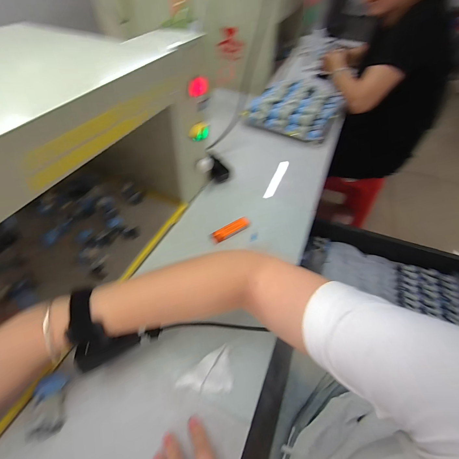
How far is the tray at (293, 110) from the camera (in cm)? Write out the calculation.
Endpoints: (244, 110), (341, 110)
Real span ≈ 31.3 cm
Apparent span = 341 - 244 = 97 px
Focal length ≈ 250 px
Distance = focal length × real span / apparent span = 250 × 31.3 / 97 = 80.7 cm
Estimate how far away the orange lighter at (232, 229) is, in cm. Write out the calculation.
Endpoints: (212, 239), (248, 220)
Real span ≈ 8.3 cm
Apparent span = √((248 - 212)² + (239 - 220)²) = 41 px
Distance = focal length × real span / apparent span = 250 × 8.3 / 41 = 50.6 cm
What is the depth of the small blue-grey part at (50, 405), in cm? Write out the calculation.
Endpoints: (54, 372), (44, 438)
Real span ≈ 8.1 cm
Apparent span = √((54 - 44)² + (438 - 372)²) = 67 px
Distance = focal length × real span / apparent span = 250 × 8.1 / 67 = 30.2 cm
